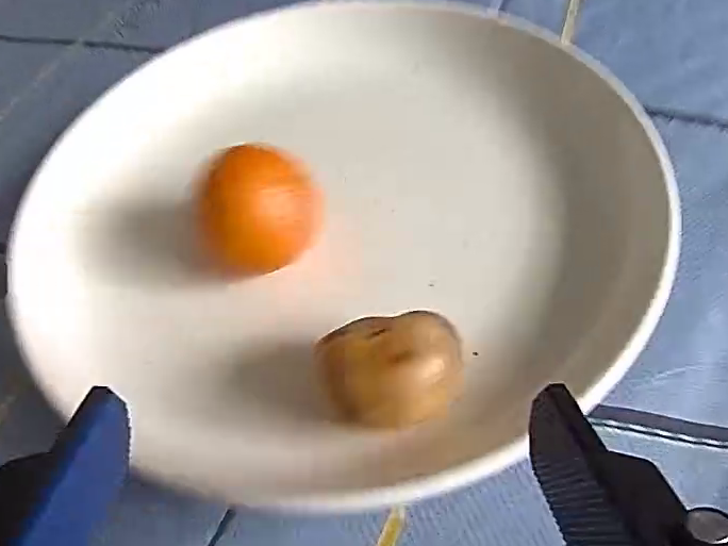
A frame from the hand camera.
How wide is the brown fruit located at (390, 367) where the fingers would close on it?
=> 0.040m.
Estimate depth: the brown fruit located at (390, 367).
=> 0.177m.
